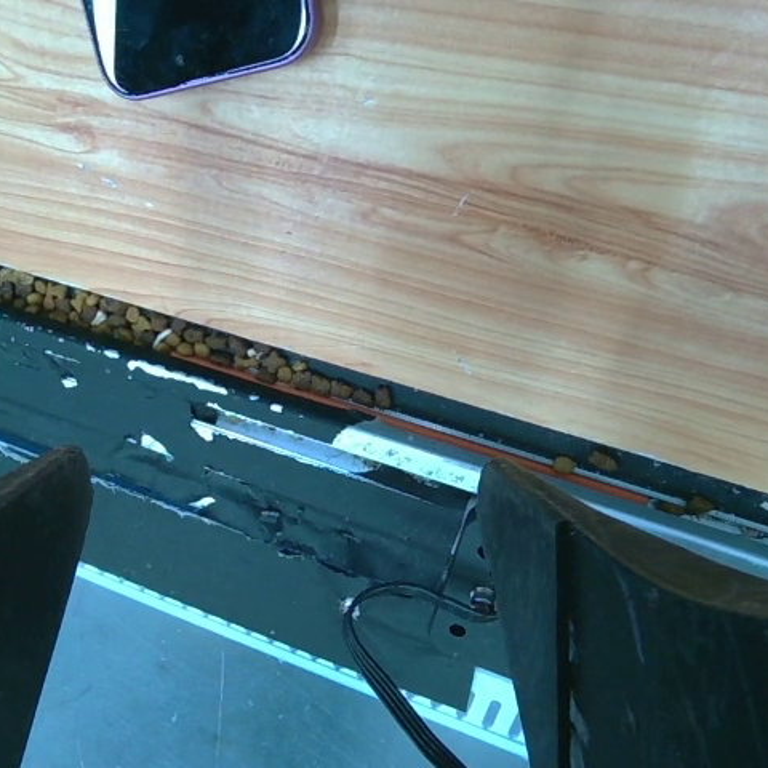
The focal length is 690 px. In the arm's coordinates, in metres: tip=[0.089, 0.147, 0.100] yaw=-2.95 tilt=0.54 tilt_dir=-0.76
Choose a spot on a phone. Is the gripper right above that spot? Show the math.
Phone: at (176, 44)
Where the gripper would land: (381, 325)
Offset right in the picture ≈ -0.060 m
Offset up in the picture ≈ 0.084 m
Picture right, in the arm's axes = (cos(yaw), sin(yaw)) = (cos(-2.95), sin(-2.95)) = (-0.982, -0.190)
Picture up, in the arm's axes = (-sin(yaw), cos(yaw)) = (0.190, -0.982)
Move = offset right * picture right + offset up * picture up = -0.060 * (-0.982, -0.190) + 0.084 * (0.190, -0.982) = (0.075, -0.071) m
Target = tip + move = (0.089, 0.147) + (0.075, -0.071) = (0.164, 0.076) m
Distance to move = sqrt(0.075^2 + (-0.071)^2) = 0.103 m
Lined up (within 0.02 m)? 0.103 >= 0.02, so no
